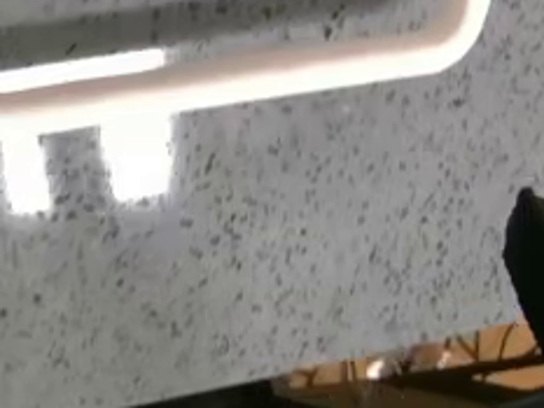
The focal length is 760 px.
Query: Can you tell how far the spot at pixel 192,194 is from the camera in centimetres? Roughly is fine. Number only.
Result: 25
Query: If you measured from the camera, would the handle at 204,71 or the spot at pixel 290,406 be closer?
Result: handle at 204,71
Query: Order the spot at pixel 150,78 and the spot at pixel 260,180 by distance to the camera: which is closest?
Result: spot at pixel 150,78
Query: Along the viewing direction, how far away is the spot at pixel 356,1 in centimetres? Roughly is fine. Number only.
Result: 24
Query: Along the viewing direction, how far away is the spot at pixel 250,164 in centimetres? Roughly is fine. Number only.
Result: 26
